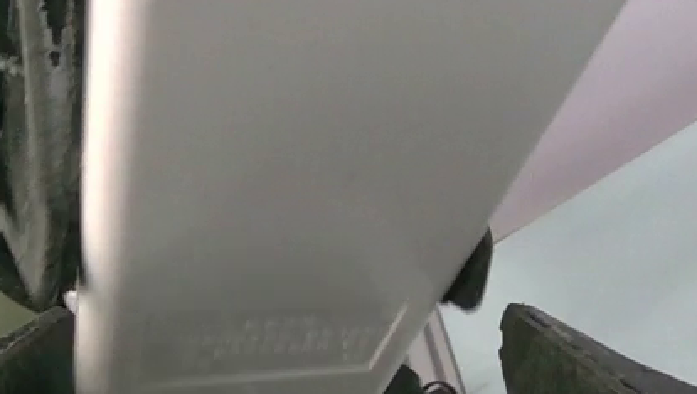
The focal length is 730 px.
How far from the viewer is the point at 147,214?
77 millimetres

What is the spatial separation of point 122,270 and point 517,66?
0.161 ft

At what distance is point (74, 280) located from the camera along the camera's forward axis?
0.087m

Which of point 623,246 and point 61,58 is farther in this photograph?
point 623,246

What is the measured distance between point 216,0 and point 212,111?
0.012 m

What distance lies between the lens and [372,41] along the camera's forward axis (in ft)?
0.231

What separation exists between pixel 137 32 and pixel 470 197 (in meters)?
0.045

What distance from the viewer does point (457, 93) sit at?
0.078 m

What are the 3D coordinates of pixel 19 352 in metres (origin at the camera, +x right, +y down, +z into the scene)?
(-0.052, 0.024, 0.109)

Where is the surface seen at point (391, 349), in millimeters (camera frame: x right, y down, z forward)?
(6, 23, 109)

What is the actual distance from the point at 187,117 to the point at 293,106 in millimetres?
11

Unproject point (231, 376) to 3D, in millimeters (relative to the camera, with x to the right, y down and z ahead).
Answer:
(-17, 26, 102)

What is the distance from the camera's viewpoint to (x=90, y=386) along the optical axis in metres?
0.098

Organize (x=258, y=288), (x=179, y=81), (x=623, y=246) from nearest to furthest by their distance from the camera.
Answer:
(x=179, y=81)
(x=258, y=288)
(x=623, y=246)

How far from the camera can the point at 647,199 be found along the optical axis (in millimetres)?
659

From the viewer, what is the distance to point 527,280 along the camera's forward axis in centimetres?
67.9

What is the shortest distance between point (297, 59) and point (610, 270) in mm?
607

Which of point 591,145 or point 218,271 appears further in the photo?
point 591,145

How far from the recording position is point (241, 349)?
0.098 m

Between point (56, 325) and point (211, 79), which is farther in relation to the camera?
point (56, 325)

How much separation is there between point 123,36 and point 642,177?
2.242ft

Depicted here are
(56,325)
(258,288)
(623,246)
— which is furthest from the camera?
(623,246)

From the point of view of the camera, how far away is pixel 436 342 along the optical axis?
2.267 feet
